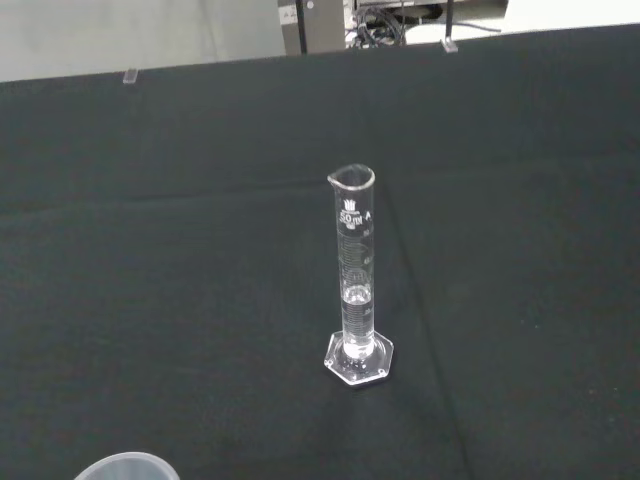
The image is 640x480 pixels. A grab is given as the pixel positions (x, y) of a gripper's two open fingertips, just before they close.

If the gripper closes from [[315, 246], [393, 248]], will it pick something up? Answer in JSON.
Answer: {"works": false, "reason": "misses"}

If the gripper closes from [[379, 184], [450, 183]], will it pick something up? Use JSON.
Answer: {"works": false, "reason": "misses"}

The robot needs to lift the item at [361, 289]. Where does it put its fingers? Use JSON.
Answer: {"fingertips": [[316, 210], [389, 208]]}

